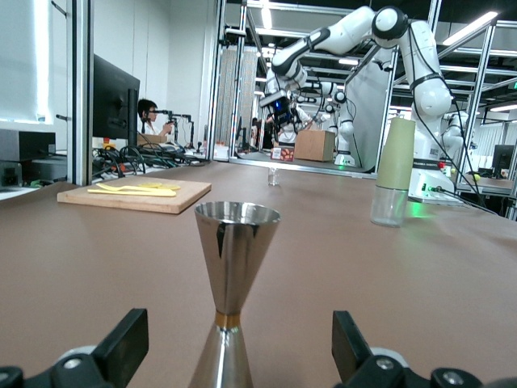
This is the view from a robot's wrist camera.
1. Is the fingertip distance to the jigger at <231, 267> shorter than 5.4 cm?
Yes.
